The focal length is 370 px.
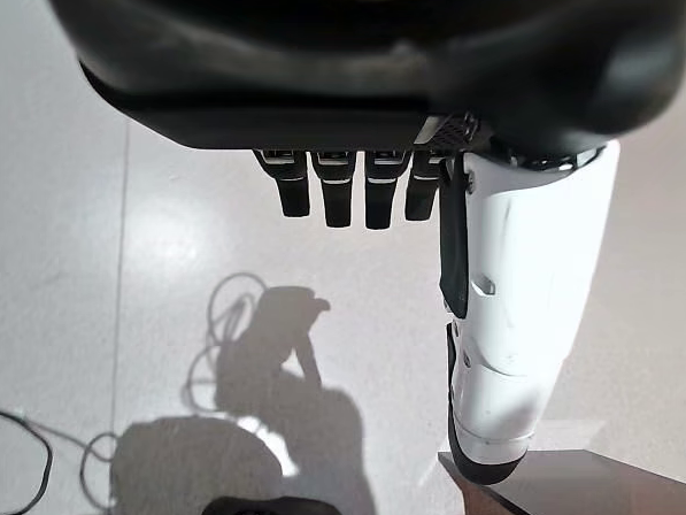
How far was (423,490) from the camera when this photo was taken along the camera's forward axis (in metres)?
0.52

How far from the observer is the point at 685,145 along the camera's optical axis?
841 millimetres

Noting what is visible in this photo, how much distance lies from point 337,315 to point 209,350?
190 millimetres

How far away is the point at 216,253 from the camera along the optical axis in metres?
0.60

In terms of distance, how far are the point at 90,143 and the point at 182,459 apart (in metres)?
0.50

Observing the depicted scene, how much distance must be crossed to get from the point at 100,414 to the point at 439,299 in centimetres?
51.0

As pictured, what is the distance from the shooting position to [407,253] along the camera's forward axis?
0.65 m

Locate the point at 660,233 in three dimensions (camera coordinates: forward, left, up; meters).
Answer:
(0.747, -0.665, 0.049)

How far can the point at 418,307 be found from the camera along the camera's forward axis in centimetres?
62.0

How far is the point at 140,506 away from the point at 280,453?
6.81 inches

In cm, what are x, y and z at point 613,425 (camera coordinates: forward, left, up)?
(59.8, -44.5, -27.8)

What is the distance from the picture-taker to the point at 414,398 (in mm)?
566

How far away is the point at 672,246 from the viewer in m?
0.74

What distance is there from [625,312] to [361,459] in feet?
1.82

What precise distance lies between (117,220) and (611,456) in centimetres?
85.8

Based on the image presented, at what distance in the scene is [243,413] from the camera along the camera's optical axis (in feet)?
1.72

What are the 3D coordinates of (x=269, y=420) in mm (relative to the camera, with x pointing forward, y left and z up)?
(527, 101, -224)

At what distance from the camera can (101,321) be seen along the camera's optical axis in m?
0.54
